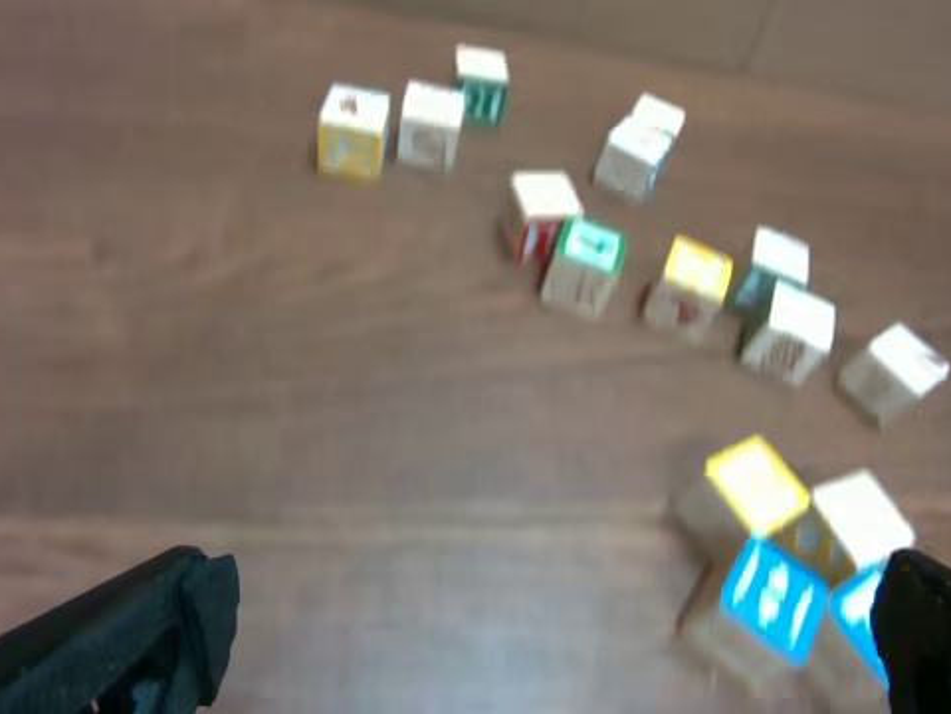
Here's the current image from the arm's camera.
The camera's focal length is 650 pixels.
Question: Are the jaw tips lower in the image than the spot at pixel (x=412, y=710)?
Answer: no

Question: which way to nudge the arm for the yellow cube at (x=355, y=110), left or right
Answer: left

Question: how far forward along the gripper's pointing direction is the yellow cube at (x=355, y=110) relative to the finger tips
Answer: 26.3 cm

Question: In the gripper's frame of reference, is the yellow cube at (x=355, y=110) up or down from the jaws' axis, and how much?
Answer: up 4.4 cm

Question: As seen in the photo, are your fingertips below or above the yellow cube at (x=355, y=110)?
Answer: below

